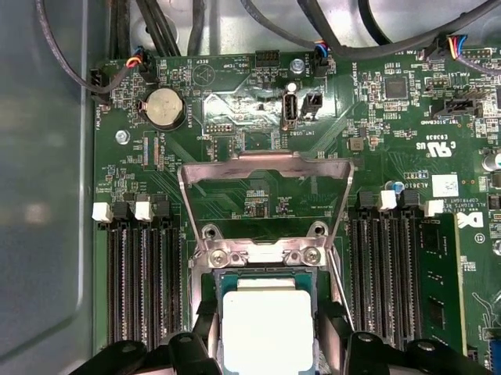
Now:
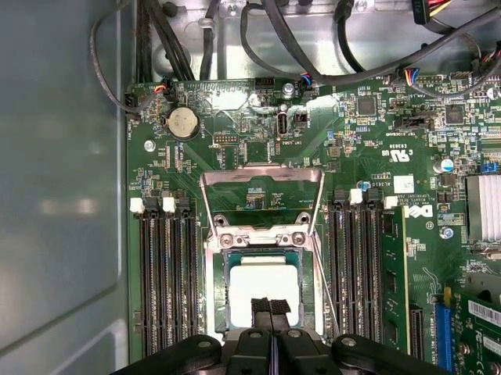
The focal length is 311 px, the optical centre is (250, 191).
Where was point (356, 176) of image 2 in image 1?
[384, 176]
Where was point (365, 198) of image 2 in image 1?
[400, 203]
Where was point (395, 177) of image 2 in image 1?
[434, 177]
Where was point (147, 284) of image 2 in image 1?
[116, 314]
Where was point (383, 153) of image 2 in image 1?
[419, 146]
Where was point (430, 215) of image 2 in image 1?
[480, 225]
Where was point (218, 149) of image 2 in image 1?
[208, 141]
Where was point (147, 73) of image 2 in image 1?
[123, 49]
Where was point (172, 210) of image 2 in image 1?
[148, 218]
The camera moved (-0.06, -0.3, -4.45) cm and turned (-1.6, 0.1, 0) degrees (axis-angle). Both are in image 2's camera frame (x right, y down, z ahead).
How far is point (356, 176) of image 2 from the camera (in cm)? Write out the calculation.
Same point in image 1: (384, 176)
Lens distortion: small
Corrected for the turn = (384, 176) rotated by (1.6, -0.1, 0) degrees = (384, 167)
Disparity in x = 384 - 356 = 28 px
Pixels from centre = 384 - 250 = 134 px
Depth = (focal length × move right - pixels from centre × move ahead) / disparity = (311 × (-0.06) - 134 × (-4.45)) / 28 = (-18.66 - (-596.3)) / 28 = 577.64 / 28 = 20.6 cm
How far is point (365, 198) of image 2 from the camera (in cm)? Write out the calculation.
Same point in image 1: (400, 203)
Lens distortion: small
Corrected for the turn = (400, 203) rotated by (1.6, -0.1, 0) degrees = (399, 194)
Disparity in x = 399 - 365 = 34 px
Pixels from centre = 399 - 250 = 149 px
Depth = (focal length × move right - pixels from centre × move ahead) / disparity = (311 × (-0.06) - 149 × (-4.45)) / 34 = (-18.66 - (-663.05)) / 34 = 644.39 / 34 = 19.0 cm
